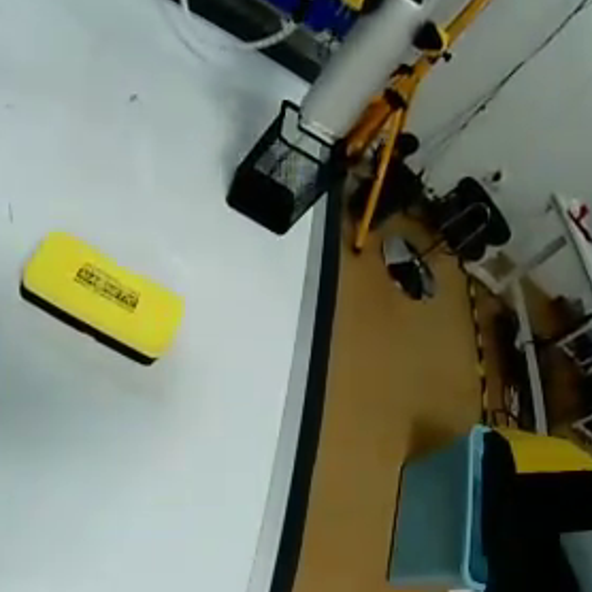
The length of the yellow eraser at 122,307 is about 11.2 cm.
